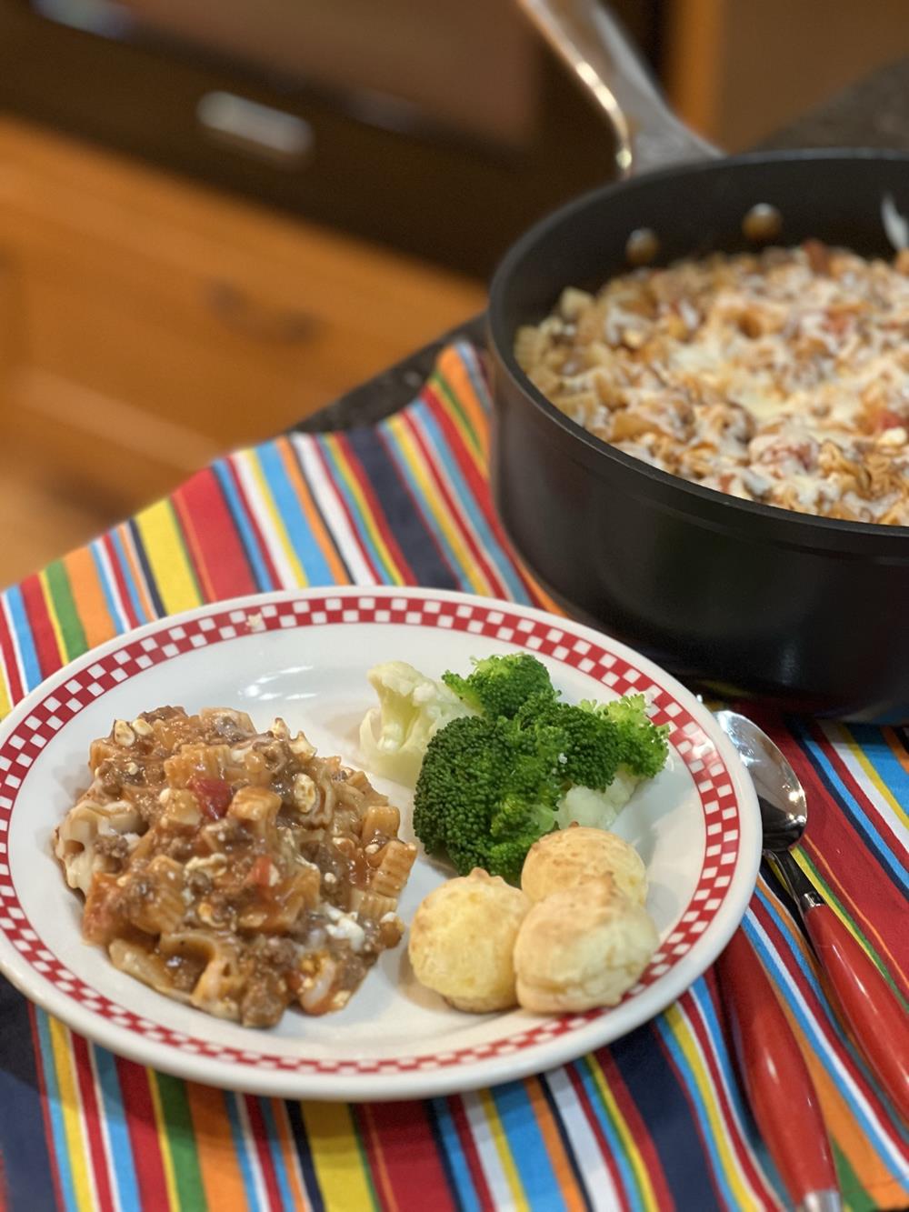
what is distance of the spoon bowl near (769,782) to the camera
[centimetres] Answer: 76.5 cm
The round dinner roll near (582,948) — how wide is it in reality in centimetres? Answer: 4.4 cm
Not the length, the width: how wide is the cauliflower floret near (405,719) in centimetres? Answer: 3.6 cm
